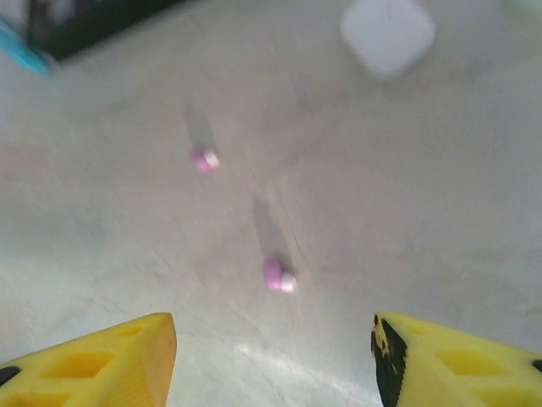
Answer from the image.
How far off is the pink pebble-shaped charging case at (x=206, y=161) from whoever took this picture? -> approximately 28.3 centimeters
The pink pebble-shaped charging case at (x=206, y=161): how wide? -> approximately 2.1 centimeters
